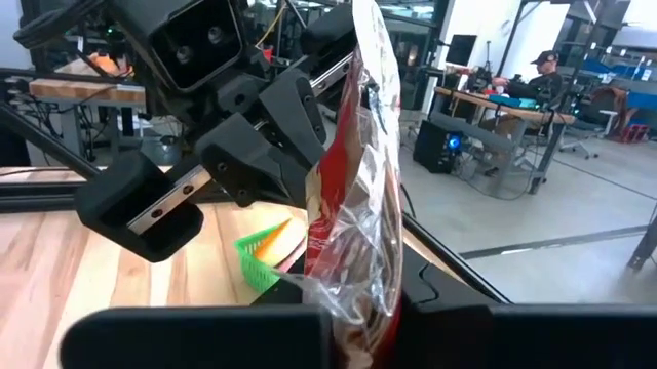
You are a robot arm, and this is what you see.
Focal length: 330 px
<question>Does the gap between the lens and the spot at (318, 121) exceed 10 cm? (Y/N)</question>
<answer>Y</answer>
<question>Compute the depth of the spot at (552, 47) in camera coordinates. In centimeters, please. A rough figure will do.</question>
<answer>379 cm from the camera.</answer>
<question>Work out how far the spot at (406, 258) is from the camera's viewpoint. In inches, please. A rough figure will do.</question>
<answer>3 in from the camera.</answer>
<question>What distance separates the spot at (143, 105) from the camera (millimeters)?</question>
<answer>Around 1399 mm.</answer>
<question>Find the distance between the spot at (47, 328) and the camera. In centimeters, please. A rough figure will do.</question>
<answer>Roughly 35 cm from the viewpoint.</answer>
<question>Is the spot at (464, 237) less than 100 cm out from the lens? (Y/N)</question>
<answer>N</answer>
